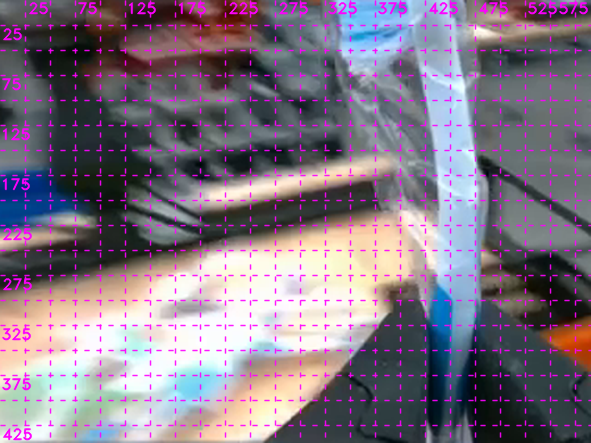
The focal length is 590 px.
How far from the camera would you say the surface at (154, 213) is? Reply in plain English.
Approximately 70.4 centimetres.
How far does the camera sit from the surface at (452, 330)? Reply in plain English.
Somewhere near 8.5 centimetres.
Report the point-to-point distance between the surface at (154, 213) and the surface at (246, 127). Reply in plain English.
Looks like 163.4 centimetres.
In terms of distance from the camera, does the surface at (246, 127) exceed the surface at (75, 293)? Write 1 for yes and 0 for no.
1
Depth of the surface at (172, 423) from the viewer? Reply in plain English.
The surface at (172, 423) sits about 43.5 centimetres away.
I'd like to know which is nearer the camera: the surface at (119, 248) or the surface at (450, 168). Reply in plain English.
The surface at (450, 168) is closer to the camera.
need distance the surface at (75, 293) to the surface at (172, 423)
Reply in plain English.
roughly 24.9 centimetres
